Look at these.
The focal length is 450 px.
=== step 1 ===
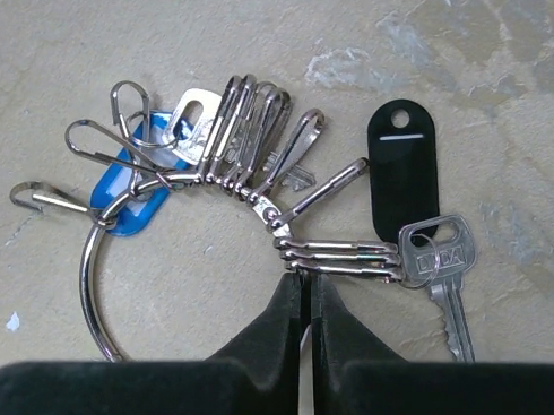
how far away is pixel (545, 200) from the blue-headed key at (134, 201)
Approx. 14.0 cm.
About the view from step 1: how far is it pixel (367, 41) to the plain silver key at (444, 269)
Approx. 8.0 cm.
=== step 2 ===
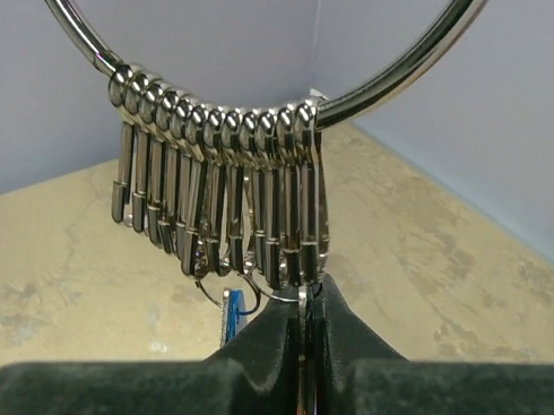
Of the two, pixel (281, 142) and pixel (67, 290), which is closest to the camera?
Pixel (281, 142).
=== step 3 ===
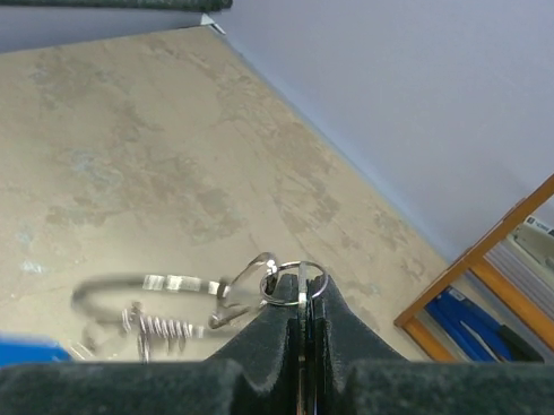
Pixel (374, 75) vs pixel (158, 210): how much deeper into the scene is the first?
Approx. 11.7 cm.
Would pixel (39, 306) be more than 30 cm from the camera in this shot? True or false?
True.
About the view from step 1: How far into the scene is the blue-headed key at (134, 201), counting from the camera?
Approx. 16.1 cm.
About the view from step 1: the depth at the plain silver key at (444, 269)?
Approx. 14.2 cm.
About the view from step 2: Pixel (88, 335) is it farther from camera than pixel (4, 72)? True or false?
False.
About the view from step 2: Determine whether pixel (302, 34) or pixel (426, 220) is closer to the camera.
Pixel (426, 220).
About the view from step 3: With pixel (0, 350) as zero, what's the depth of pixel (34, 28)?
Approx. 28.3 cm.
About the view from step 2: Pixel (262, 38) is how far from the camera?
Approx. 76.3 cm.
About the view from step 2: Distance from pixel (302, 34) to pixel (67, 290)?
Approx. 57.4 cm.
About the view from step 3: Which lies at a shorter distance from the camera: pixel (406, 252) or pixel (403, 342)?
Pixel (403, 342).
